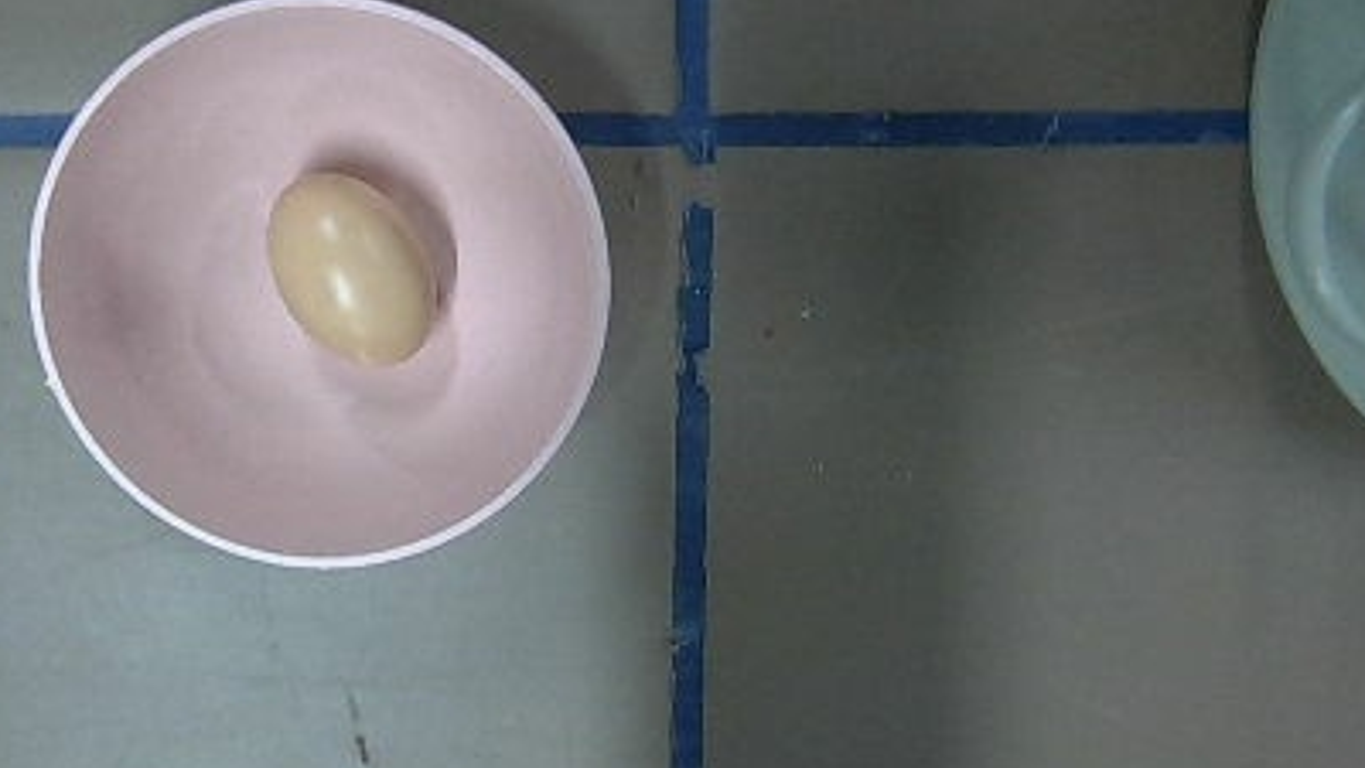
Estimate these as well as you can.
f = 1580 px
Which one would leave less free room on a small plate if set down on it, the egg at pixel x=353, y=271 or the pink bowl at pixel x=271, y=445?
The pink bowl
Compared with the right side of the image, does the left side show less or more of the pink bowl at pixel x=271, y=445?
More
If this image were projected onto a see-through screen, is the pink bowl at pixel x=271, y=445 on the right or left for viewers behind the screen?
Right
